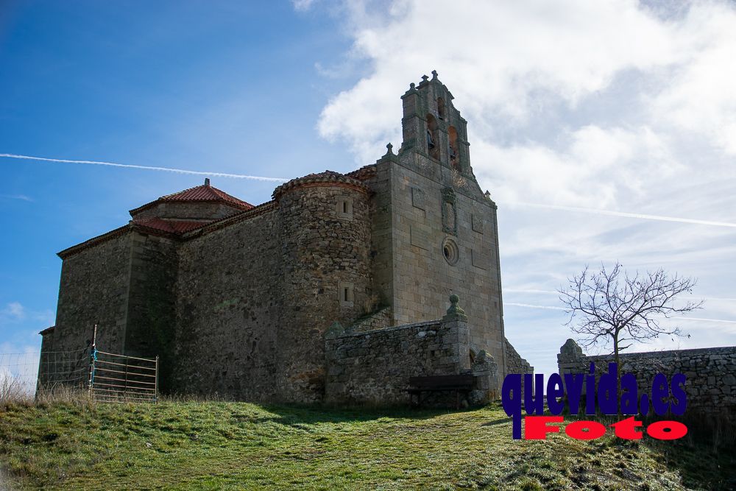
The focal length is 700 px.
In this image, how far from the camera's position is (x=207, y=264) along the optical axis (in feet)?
87.0

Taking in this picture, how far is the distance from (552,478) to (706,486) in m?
3.21

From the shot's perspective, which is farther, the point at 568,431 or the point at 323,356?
the point at 323,356

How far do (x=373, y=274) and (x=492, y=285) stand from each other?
5.97m

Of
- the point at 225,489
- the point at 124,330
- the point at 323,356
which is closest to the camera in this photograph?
the point at 225,489

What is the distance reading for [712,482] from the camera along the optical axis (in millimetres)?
11945

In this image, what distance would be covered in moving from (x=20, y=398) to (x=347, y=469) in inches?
291

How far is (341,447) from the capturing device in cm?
1298

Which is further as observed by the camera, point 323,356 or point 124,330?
point 124,330

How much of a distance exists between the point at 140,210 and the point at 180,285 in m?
6.37

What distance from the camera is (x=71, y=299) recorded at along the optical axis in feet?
93.7

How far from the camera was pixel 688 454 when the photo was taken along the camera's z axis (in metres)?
12.9

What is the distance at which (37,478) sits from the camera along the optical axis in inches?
431

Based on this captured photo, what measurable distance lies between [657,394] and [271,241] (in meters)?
14.8

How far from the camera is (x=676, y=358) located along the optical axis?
15500 mm

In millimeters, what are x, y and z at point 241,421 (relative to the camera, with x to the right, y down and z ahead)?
(-2730, 3804, 15164)

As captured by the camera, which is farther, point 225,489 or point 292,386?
point 292,386

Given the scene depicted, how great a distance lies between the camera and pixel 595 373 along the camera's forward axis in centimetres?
1611

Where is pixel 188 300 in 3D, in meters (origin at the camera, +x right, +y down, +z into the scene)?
(-6.84, 2.11, 26.75)

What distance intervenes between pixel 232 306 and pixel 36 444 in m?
12.6

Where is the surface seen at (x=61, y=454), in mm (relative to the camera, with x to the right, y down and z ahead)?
(-5259, 3586, 12031)

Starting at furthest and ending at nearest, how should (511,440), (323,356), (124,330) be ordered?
(124,330), (323,356), (511,440)

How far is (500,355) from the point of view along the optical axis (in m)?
25.7
